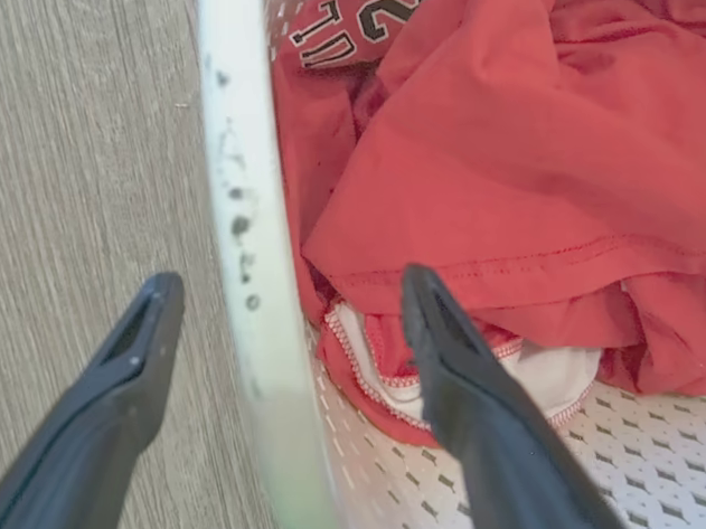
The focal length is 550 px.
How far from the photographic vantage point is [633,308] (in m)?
0.218

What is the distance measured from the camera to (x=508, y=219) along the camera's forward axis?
0.191 metres

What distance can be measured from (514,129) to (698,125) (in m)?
0.086

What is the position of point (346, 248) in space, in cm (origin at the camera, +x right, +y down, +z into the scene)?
(-0.3, -0.6, 20.0)

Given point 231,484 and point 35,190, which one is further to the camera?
point 231,484

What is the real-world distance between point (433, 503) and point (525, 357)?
7.5 cm

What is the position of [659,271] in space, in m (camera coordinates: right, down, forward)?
(0.110, 0.002, 0.206)

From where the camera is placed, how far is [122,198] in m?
0.228

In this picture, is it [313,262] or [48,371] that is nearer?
[313,262]

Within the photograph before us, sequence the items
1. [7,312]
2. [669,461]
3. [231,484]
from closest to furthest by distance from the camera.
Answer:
[669,461], [7,312], [231,484]

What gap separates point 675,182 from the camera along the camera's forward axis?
0.185 m

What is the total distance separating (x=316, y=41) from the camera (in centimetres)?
19.1

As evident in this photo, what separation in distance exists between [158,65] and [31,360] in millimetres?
139

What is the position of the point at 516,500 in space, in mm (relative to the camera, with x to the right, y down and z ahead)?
(19, 27, 67)

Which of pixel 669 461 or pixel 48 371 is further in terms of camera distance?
pixel 48 371

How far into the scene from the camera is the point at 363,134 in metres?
0.188

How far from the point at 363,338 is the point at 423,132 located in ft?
0.259

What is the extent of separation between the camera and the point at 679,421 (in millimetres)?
218

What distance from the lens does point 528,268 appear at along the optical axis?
0.644 feet

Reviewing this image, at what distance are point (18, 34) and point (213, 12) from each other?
0.616 ft

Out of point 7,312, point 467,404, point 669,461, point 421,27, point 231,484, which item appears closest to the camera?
point 467,404

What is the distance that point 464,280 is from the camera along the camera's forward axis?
0.196 meters

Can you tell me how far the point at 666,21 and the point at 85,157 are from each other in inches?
9.60
